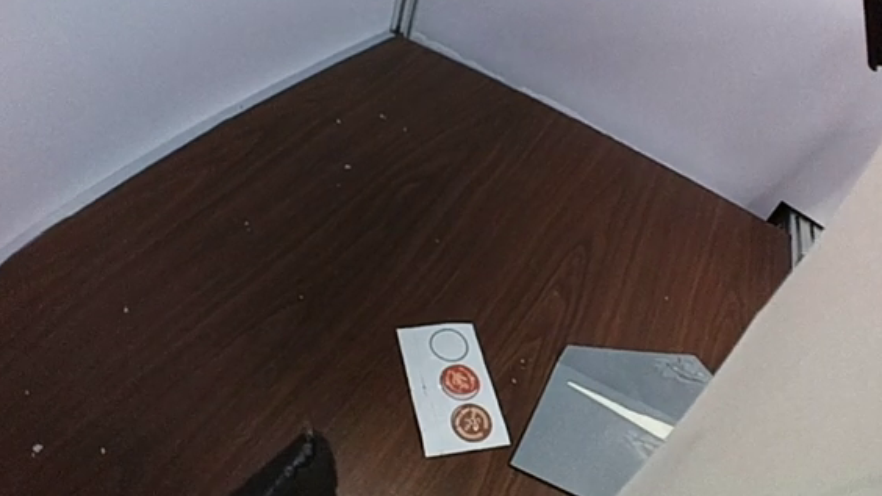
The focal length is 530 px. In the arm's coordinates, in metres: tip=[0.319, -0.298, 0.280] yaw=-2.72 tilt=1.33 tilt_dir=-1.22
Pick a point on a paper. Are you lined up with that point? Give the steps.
Paper: at (455, 402)
Going straight down, the gripper lands: below the image
Gap right in the image ≈ 0.027 m
Gap up in the image ≈ 0.161 m
Image right, in the arm's axes = (cos(yaw), sin(yaw)) = (cos(-2.72), sin(-2.72)) = (-0.912, -0.409)
Image up, in the arm's axes = (-sin(yaw), cos(yaw)) = (0.409, -0.912)
Move = gap right × image right + gap up × image up = 0.027 × (-0.912, -0.409) + 0.161 × (0.409, -0.912) = (0.041, -0.158) m
Target = tip + move = (0.319, -0.298) + (0.041, -0.158) = (0.360, -0.456) m
Distance to move = √(0.041² + (-0.158)²) = 0.163 m
Lined up (within 0.02 m)? 0.163 ≥ 0.02, so no
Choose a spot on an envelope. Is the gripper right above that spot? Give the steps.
Envelope: at (577, 446)
Going straight down, the gripper lands: below the image
Gap right in the image ≈ 0.128 m
Gap up in the image ≈ 0.136 m
Image right, in the arm's axes = (cos(yaw), sin(yaw)) = (cos(-2.72), sin(-2.72)) = (-0.912, -0.409)
Image up, in the arm's axes = (-sin(yaw), cos(yaw)) = (0.409, -0.912)
Move = gap right × image right + gap up × image up = 0.128 × (-0.912, -0.409) + 0.136 × (0.409, -0.912) = (-0.061, -0.176) m
Target = tip + move = (0.319, -0.298) + (-0.061, -0.176) = (0.258, -0.474) m
Distance to move = √((-0.061)² + (-0.176)²) = 0.186 m
Lined up (within 0.02 m)? 0.186 ≥ 0.02, so no
